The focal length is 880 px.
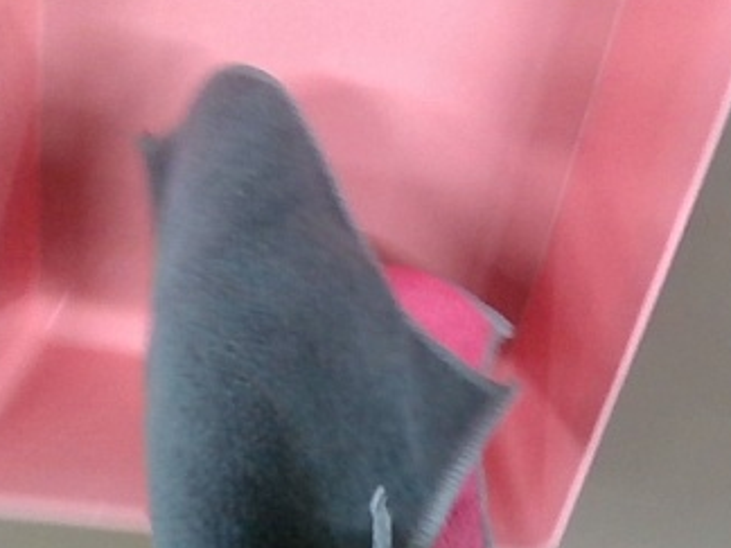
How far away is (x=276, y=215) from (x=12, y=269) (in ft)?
0.68

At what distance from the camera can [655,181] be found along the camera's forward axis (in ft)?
0.96

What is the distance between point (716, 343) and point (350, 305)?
29.0 centimetres

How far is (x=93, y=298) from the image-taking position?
400 millimetres

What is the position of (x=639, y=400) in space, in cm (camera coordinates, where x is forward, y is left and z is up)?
(43.0, -13.9, -6.4)

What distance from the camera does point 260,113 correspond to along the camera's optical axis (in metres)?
0.23

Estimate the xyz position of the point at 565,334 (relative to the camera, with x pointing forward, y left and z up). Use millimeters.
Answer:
(356, -83, -25)

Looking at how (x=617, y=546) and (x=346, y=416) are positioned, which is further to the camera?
(x=617, y=546)

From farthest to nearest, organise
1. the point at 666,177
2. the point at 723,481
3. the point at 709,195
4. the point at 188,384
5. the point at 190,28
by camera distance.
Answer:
the point at 723,481 → the point at 709,195 → the point at 190,28 → the point at 666,177 → the point at 188,384

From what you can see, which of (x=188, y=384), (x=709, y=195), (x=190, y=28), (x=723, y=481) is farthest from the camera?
(x=723, y=481)

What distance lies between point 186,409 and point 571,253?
230mm

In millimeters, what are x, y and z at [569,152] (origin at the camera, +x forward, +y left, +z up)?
(369, -88, 52)

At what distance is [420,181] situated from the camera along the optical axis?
375 mm

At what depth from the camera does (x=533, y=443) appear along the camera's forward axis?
37.5 cm

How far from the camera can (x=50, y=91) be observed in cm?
35.7

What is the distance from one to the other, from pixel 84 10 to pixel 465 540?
0.853 ft

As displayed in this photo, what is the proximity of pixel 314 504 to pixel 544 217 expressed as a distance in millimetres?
252

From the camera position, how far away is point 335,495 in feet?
0.52

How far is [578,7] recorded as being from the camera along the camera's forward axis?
1.119 ft

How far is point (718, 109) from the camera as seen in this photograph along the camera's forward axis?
260 millimetres

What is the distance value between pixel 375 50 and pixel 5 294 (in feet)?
0.58

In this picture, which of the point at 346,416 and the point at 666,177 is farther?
the point at 666,177
